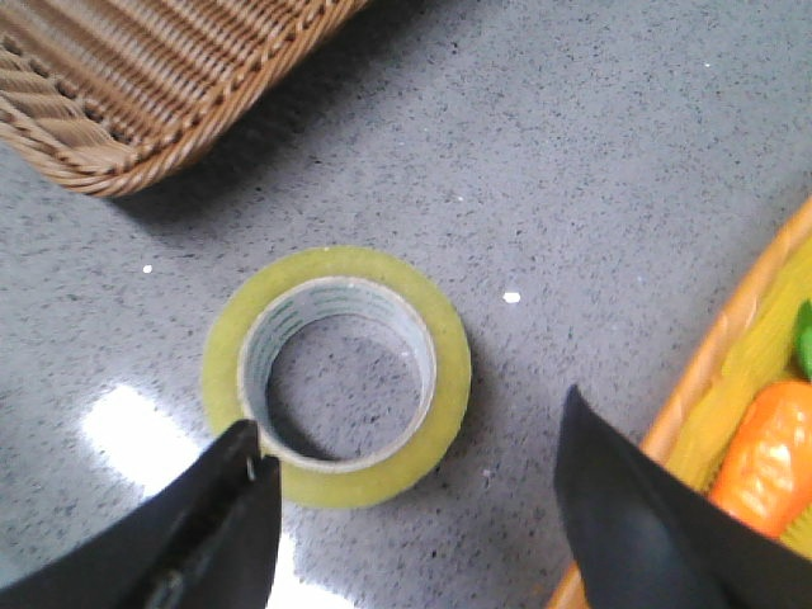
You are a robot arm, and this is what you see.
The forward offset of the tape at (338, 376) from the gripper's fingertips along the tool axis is 17.3 cm.
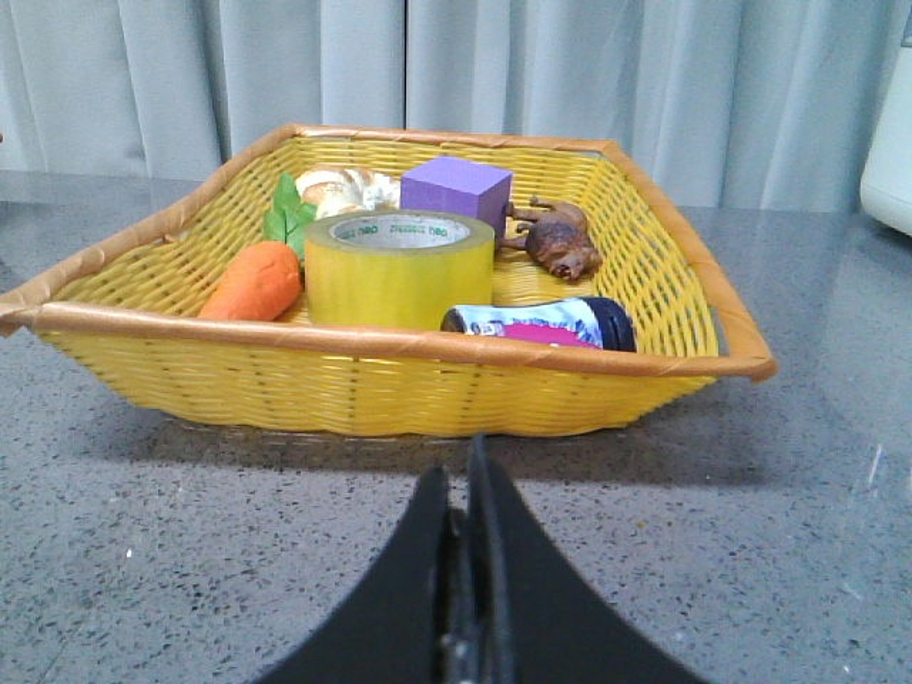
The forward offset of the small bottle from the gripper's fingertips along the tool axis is 18.2 cm.
